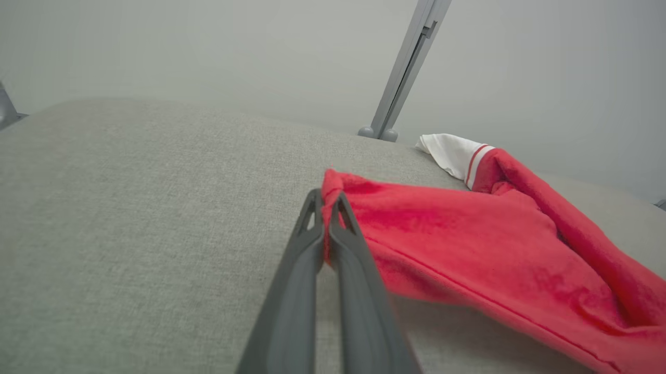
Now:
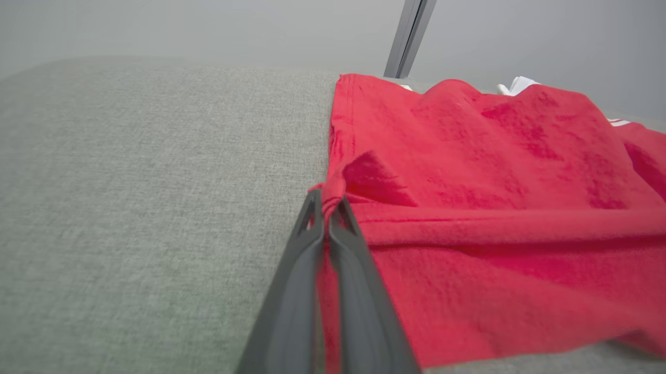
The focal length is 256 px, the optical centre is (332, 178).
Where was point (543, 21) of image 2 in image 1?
[509, 94]
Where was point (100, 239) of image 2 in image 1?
[141, 275]
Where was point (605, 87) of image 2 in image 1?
[564, 152]
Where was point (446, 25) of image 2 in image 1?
[426, 91]
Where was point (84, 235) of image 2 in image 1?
[128, 270]
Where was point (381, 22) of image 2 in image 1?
[371, 83]
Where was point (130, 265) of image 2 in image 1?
[164, 297]
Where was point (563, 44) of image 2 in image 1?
[526, 114]
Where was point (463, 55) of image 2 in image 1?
[440, 116]
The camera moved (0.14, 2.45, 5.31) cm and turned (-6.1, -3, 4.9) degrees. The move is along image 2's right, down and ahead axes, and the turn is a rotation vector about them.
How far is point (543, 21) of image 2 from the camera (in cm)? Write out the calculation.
In image 1: (509, 94)
Lens distortion: too large to triangulate
Depth by eye ≈ 52.1 cm
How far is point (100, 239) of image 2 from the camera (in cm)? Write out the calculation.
In image 1: (141, 275)
Lens distortion: too large to triangulate
Depth by eye ≈ 11.4 cm
